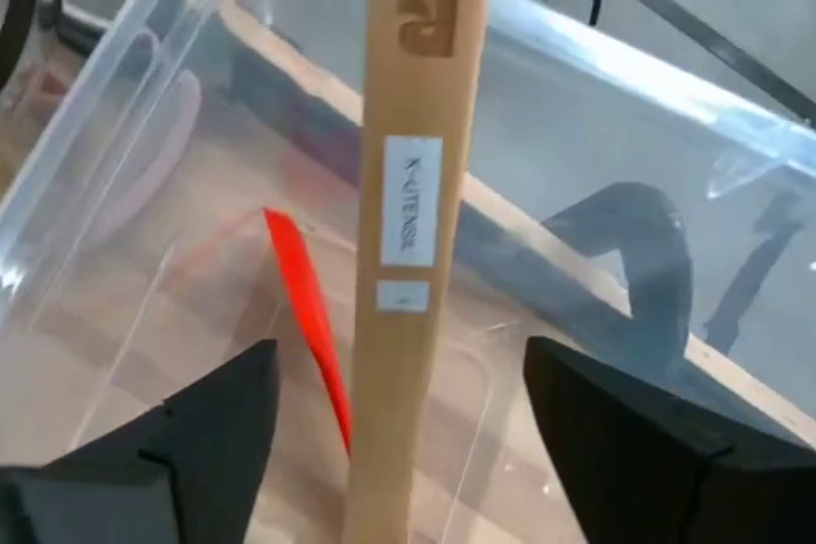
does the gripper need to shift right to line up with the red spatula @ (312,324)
No
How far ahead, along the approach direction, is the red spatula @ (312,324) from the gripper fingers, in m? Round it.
0.10m
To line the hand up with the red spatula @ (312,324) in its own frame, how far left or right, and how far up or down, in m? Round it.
Left by 0.03m and down by 0.04m
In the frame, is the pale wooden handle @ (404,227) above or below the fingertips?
Above
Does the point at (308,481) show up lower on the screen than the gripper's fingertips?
Yes
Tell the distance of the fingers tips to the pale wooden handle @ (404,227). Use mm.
29mm
